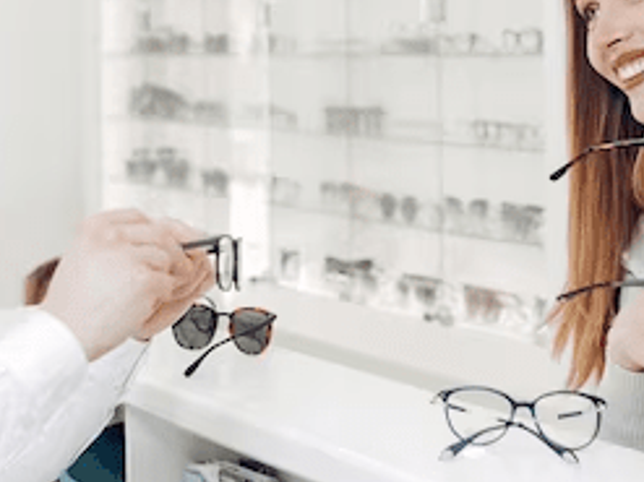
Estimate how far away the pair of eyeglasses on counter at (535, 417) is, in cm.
170.4
